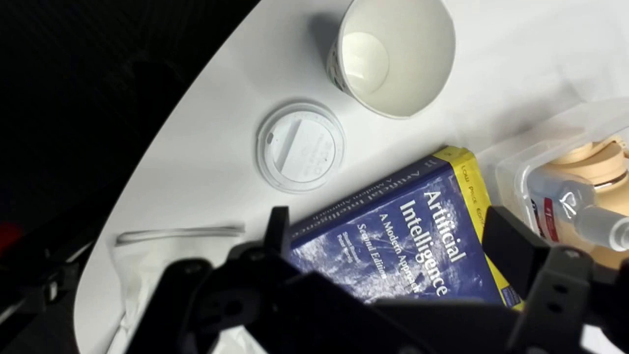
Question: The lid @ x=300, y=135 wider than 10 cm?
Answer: No.

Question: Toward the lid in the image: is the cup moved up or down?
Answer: down

